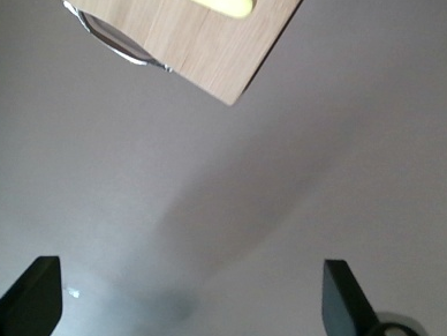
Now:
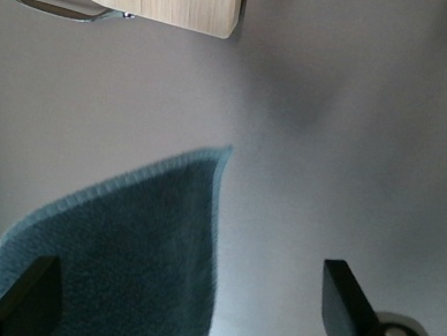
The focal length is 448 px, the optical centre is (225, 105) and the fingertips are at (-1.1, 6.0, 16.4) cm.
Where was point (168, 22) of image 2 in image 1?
[195, 83]
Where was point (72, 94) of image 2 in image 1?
[95, 101]
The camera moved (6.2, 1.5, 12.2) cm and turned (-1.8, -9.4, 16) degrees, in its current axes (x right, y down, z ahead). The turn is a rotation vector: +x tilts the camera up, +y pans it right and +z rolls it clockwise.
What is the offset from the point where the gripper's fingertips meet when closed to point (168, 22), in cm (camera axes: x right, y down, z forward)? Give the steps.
Match in image 1: (195, 83)
Lens distortion: small
With the camera's turn undone = (195, 83) rotated by (1.8, 9.4, -16) degrees = (261, 68)
Disparity in x = 261 − 168 = 93 px
Pixels from centre = 261 − 225 = 36 px
Depth = (focal length × move right − pixels from centre × move ahead) ÷ disparity = (448 × 6.2 − 36 × 12.2) ÷ 93 = (2777.6 − 439.2) ÷ 93 = 2338.4 ÷ 93 = 25.1 cm
Right of the camera = (x − centre x) × depth ÷ focal length = (168 − 225) × 25.1 ÷ 448 = -3.2 cm
Down from the camera = (y − centre y) × depth ÷ focal length = (22 − 105) × 25.1 ÷ 448 = -4.7 cm
Offset = (right, down, depth) − fingertips = (-3.2, -4.7, 25.1) − (-1.1, 6.0, 16.4) = (-2.1, -10.7, 8.7) cm
Between the fingers? no
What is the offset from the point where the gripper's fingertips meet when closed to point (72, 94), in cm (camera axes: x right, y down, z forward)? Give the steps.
Match in image 1: (95, 101)
Lens distortion: small
With the camera's turn undone = (95, 101) rotated by (1.8, 9.4, -16) degrees = (173, 112)
Disparity in x = 173 − 72 = 101 px
Pixels from centre = 173 − 225 = -52 px
Depth = (focal length × move right − pixels from centre × move ahead) ÷ disparity = (448 × 6.2 − (-52) × 12.2) ÷ 101 = (2777.6 − (-634.4)) ÷ 101 = 3412 ÷ 101 = 33.8 cm
Right of the camera = (x − centre x) × depth ÷ focal length = (72 − 225) × 33.8 ÷ 448 = -11.5 cm
Down from the camera = (y − centre y) × depth ÷ focal length = (94 − 105) × 33.8 ÷ 448 = -0.8 cm
Offset = (right, down, depth) − fingertips = (-11.5, -0.8, 33.8) − (-1.1, 6.0, 16.4) = (-10.4, -6.8, 17.4) cm
Between the fingers? no
